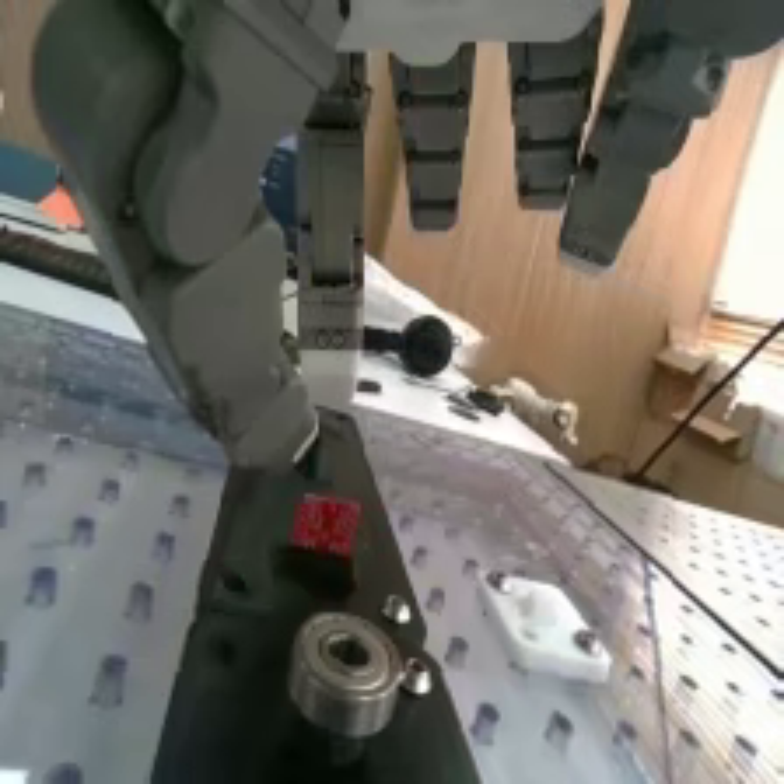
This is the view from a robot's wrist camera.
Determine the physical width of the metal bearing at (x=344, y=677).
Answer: Something like 2.3 cm.
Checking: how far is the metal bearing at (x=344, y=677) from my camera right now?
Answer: Estimated at 9.9 cm.
